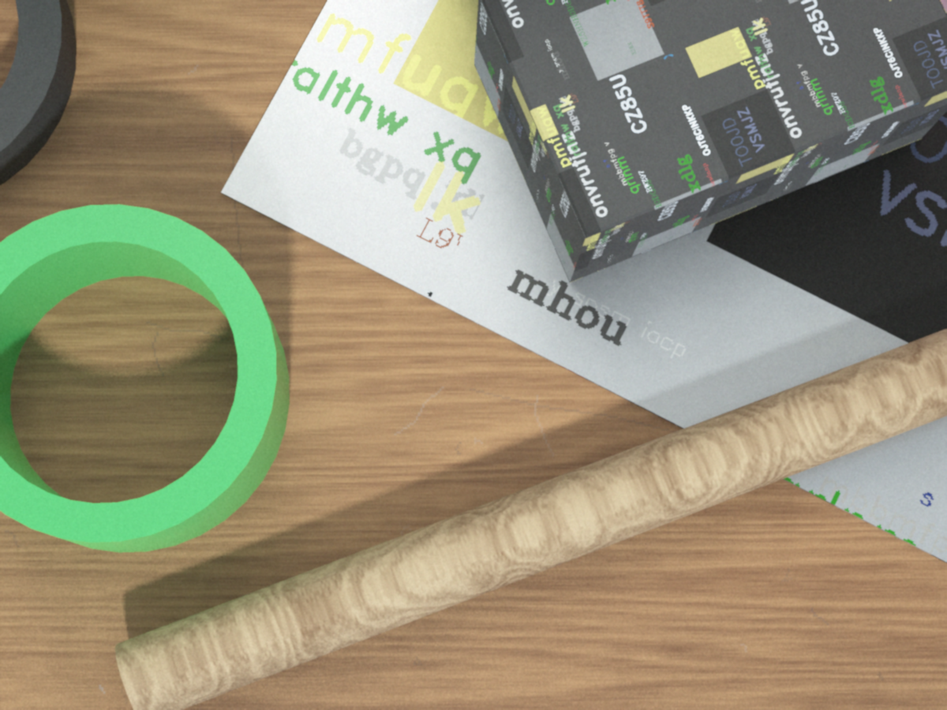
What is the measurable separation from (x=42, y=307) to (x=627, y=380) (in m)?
0.184

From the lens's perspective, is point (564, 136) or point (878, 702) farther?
point (878, 702)

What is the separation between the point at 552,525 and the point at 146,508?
11.8 centimetres

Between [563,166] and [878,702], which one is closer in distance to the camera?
[563,166]

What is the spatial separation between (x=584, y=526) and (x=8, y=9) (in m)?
0.250

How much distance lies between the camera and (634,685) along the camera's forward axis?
0.557 meters

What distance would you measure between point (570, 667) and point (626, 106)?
6.74 inches

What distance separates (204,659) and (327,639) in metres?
0.036

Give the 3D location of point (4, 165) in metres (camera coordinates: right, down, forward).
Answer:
(-0.146, -0.059, 0.567)

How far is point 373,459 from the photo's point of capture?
56.7 cm

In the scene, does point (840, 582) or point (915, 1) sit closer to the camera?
point (915, 1)

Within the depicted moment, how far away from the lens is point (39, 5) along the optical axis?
564 millimetres

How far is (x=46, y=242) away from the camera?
527 mm

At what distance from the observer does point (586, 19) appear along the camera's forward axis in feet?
1.719

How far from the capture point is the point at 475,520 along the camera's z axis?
541 mm

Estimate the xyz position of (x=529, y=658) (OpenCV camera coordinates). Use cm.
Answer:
(1.7, 9.3, 55.8)

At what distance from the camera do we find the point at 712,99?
521 mm

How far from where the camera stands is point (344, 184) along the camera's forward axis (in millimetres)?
580

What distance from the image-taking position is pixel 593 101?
0.520 meters

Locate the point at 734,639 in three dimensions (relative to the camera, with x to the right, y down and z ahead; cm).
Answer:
(8.0, 8.7, 56.0)

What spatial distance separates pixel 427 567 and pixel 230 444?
6.9 cm
